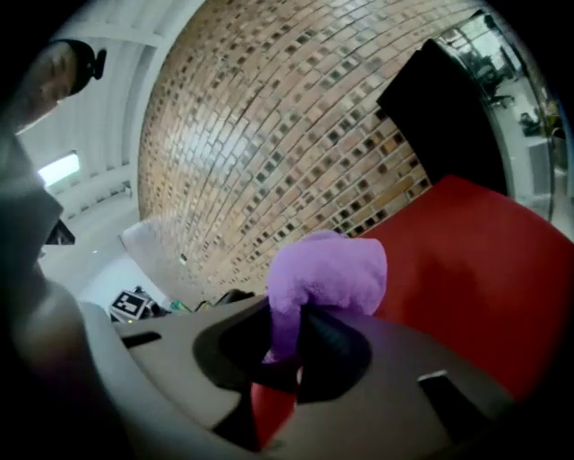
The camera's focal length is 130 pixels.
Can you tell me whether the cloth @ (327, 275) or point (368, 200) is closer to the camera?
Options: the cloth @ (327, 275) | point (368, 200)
the cloth @ (327, 275)
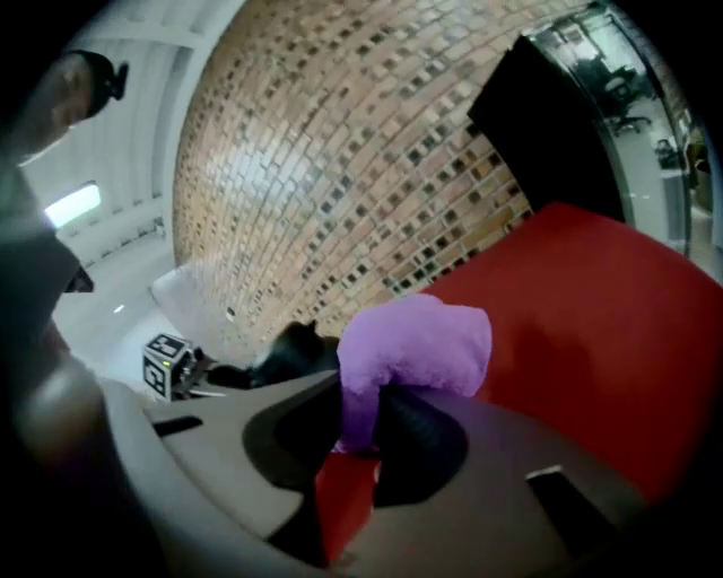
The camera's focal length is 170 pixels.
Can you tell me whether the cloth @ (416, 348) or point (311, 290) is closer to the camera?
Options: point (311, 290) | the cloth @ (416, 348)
the cloth @ (416, 348)
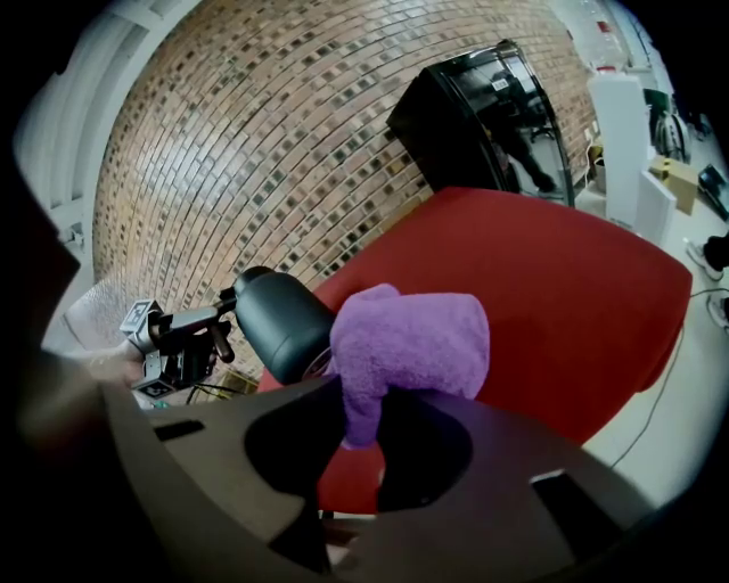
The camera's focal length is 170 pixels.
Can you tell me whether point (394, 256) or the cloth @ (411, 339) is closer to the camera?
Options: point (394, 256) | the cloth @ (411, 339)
the cloth @ (411, 339)
